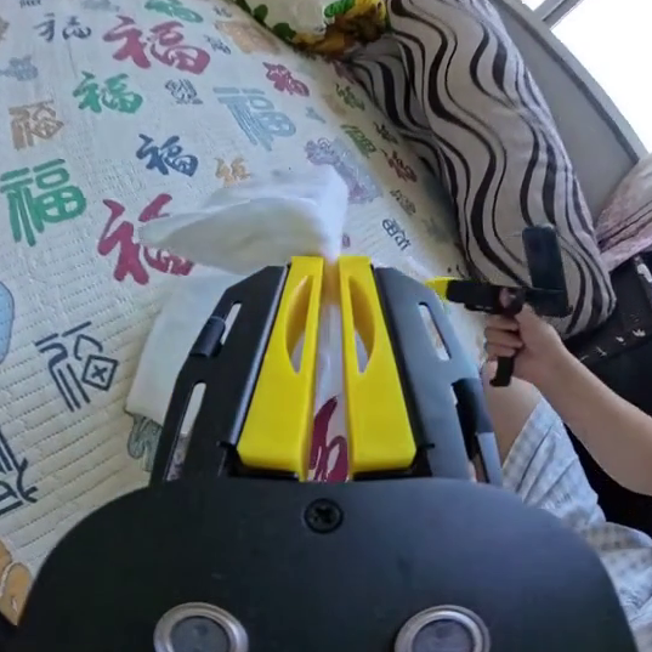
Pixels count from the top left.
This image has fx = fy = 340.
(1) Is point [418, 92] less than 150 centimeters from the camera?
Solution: Yes
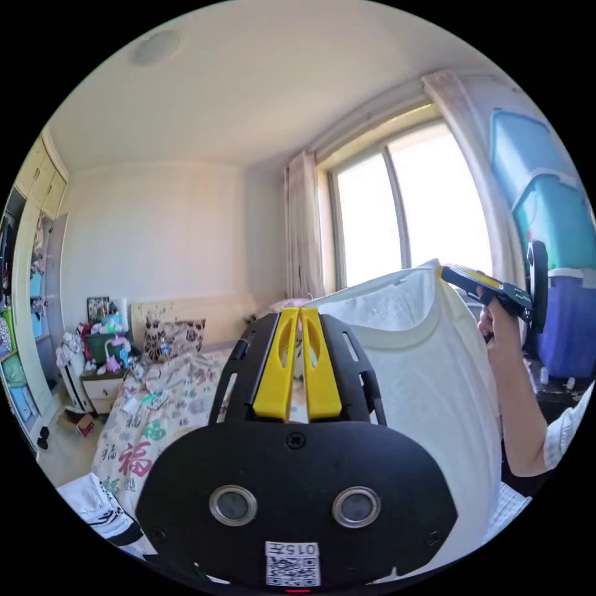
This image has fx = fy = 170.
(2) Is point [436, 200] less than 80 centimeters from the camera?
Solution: No
